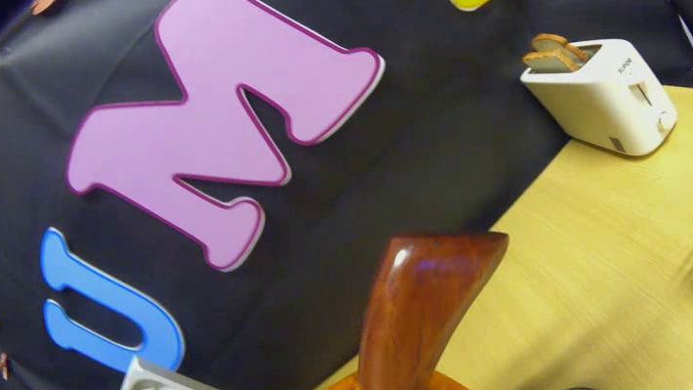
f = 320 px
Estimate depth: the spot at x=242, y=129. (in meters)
About 0.369 m.

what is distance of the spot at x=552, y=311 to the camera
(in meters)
About 0.317 m from the camera.

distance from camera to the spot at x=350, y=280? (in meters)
Its depth is about 0.496 m.

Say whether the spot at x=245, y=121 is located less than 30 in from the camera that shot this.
Yes.

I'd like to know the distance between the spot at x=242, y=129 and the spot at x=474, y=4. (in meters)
roughly 0.403 m

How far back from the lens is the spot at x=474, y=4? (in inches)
14.7 in.

